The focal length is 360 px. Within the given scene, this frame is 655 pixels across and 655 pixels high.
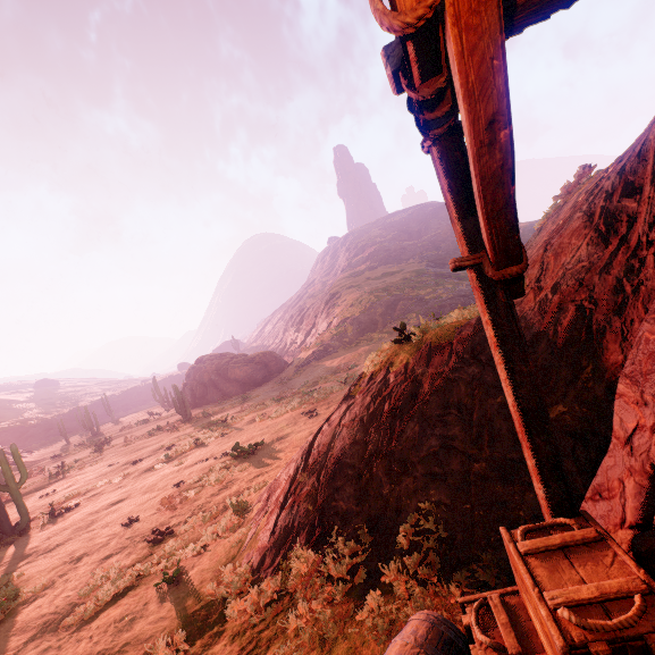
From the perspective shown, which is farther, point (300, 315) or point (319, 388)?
point (300, 315)

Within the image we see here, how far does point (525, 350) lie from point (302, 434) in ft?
39.3

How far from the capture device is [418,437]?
16.9 ft

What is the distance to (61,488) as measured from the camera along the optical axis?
59.1 ft

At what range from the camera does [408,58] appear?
179 centimetres

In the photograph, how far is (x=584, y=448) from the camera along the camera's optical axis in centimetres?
390

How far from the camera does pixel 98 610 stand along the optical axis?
640cm

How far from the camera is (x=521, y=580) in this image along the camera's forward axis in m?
2.47

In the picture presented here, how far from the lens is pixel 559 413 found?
4265 millimetres

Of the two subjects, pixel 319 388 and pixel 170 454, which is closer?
pixel 170 454

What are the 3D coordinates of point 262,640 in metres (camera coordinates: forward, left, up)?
(4.41, 0.81, -3.93)

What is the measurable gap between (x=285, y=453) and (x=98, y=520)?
6.18 m

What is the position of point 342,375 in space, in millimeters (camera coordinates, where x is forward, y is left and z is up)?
(26435, -1095, -3543)

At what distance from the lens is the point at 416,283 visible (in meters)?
46.5

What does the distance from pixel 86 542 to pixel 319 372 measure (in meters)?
21.7

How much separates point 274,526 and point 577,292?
19.3ft

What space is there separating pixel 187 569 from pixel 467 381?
6218mm

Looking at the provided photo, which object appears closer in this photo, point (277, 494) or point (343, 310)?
point (277, 494)

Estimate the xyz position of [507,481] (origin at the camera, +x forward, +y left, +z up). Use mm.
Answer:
(4218, -2161, -1854)

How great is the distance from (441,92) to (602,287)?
3.82 m

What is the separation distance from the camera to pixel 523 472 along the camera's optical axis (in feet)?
13.7

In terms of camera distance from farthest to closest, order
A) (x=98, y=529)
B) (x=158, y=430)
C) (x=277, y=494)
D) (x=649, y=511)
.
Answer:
1. (x=158, y=430)
2. (x=98, y=529)
3. (x=277, y=494)
4. (x=649, y=511)

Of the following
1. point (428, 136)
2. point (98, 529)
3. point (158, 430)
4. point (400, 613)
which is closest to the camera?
point (428, 136)
